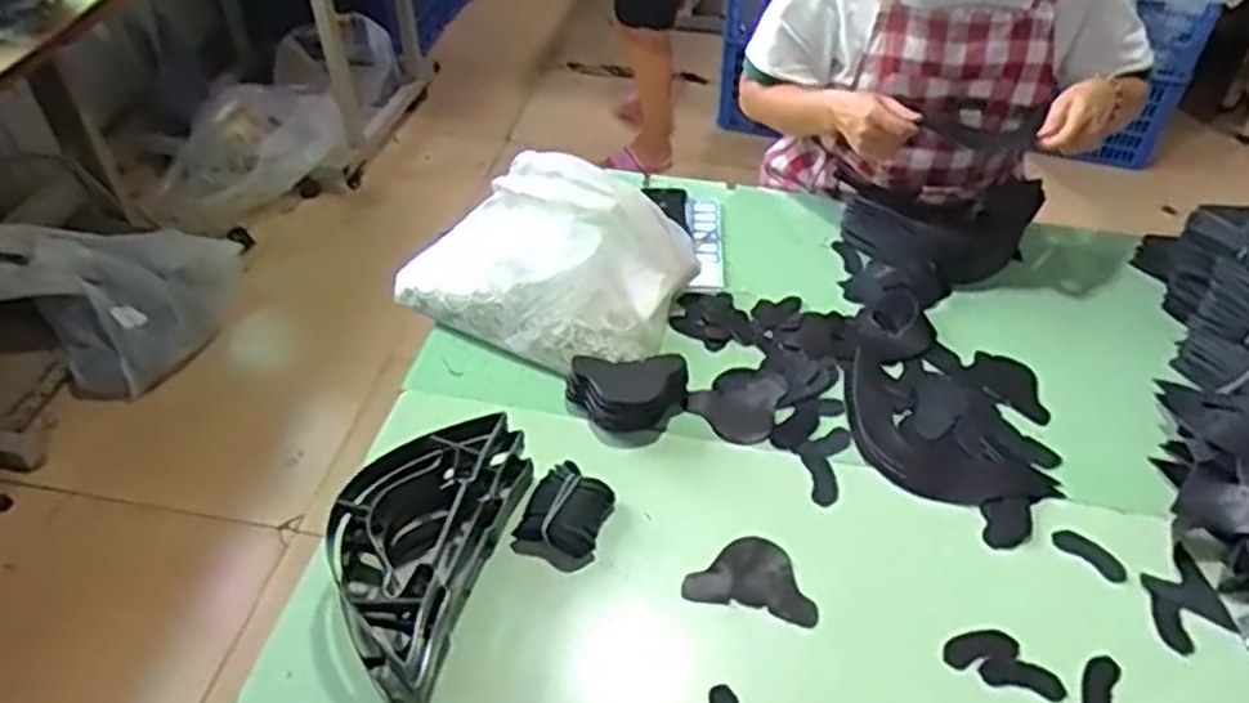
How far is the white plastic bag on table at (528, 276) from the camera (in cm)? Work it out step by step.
Endpoints: (435, 240), (658, 350)
True span ≈ 32.0 cm
Span in the image = √((658 − 435)² + (350 − 240)²) = 249 px
Focal length ≈ 890 px
Depth = focal length × true span ÷ span in the image = 890 × 32.0 ÷ 249 = 114.4 cm
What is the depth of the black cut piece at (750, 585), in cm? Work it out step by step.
Endpoints: (681, 584), (819, 616)
True span ≈ 14.0 cm
Span in the image = √((819 − 681)² + (616 − 584)²) = 142 px
Depth = focal length × true span ÷ span in the image = 890 × 14.0 ÷ 142 = 87.7 cm
